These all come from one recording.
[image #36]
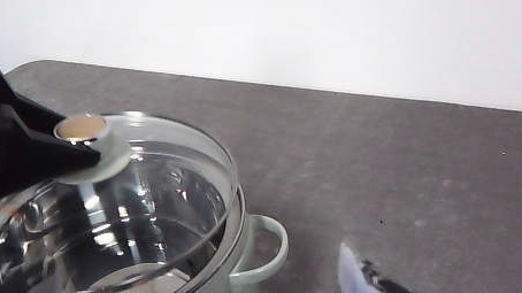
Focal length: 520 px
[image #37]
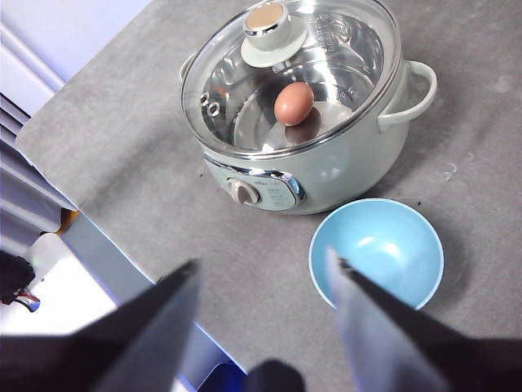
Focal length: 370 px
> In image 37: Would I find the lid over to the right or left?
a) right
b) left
a
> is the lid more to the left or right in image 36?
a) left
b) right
a
